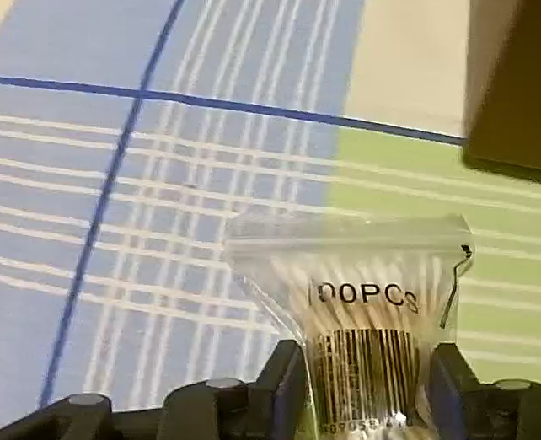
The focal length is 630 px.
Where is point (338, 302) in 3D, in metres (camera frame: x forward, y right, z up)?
(0.147, 0.016, -0.019)

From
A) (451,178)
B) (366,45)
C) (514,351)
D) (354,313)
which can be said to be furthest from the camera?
(366,45)

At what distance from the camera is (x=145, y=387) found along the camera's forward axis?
17.2 cm

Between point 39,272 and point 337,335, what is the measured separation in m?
0.101

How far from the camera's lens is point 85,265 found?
190 mm

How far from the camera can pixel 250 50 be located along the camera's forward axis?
22.6 centimetres

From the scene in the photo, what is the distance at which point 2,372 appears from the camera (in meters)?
0.174

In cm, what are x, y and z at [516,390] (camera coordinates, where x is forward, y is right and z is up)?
(10.0, 4.2, -3.0)

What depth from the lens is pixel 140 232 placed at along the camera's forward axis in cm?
19.5

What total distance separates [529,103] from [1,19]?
0.688 ft

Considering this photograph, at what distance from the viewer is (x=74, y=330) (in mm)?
180

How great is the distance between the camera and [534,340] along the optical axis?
0.567 ft

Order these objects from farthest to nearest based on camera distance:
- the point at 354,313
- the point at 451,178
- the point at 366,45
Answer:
the point at 366,45
the point at 451,178
the point at 354,313

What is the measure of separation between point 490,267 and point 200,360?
0.301 feet

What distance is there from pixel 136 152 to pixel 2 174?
0.163 feet

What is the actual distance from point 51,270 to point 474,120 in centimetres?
13.9

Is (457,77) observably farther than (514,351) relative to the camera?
Yes

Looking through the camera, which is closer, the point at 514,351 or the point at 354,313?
the point at 354,313

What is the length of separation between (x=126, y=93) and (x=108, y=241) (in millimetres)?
58

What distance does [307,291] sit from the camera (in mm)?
151

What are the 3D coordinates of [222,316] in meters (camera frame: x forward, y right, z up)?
(0.181, -0.014, -0.028)

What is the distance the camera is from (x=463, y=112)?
0.690 ft
